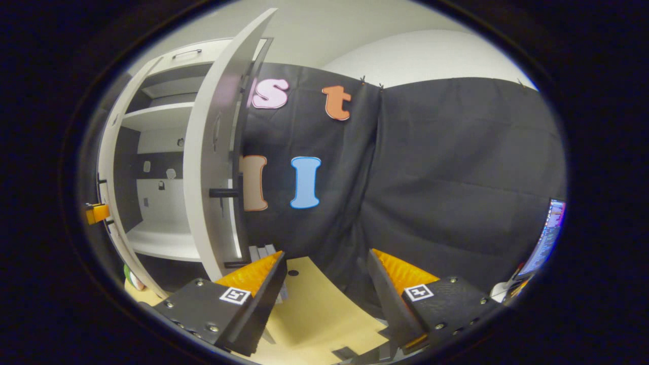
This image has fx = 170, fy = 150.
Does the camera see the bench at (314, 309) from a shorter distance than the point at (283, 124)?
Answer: yep
